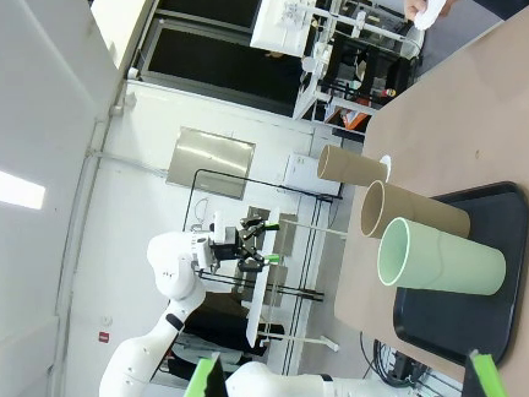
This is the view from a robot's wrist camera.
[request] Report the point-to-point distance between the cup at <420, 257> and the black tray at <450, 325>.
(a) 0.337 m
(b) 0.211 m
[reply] b
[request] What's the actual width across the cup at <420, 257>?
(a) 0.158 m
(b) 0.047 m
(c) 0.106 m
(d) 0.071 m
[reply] d
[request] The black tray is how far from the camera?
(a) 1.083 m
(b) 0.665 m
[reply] b
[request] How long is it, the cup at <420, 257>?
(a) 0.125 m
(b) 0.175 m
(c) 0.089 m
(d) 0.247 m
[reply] b
